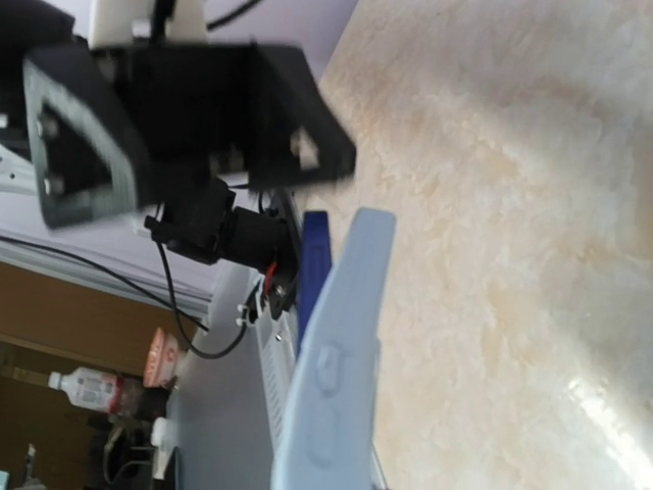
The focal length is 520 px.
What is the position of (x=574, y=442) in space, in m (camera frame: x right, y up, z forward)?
(0.102, -0.079, 0.190)

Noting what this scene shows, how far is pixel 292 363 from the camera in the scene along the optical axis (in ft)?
1.536

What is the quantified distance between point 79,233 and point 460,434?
705mm

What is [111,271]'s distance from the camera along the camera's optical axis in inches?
30.48

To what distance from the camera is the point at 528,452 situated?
0.209 metres

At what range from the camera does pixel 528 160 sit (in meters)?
0.267

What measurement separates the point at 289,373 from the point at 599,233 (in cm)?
32.2

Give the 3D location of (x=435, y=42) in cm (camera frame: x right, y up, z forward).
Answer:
(9.3, 16.7, 40.7)

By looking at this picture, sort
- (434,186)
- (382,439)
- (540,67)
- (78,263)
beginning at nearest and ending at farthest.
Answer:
1. (540,67)
2. (382,439)
3. (434,186)
4. (78,263)

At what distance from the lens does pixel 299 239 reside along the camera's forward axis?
0.556 meters

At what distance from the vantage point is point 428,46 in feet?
1.366

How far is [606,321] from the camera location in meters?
0.195

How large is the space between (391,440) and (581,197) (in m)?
0.178

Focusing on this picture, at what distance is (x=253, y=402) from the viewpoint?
21.07 inches

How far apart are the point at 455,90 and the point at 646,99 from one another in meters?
0.166

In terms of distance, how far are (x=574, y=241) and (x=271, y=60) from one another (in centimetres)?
15.4

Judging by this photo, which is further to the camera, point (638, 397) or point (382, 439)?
point (382, 439)

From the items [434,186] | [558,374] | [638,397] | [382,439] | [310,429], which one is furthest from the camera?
[434,186]

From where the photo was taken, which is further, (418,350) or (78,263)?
(78,263)

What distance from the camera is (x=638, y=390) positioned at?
172mm

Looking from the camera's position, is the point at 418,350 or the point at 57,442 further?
the point at 57,442

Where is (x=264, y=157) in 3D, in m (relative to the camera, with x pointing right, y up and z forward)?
(-0.024, 0.037, 0.215)

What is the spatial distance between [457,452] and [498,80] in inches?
8.75
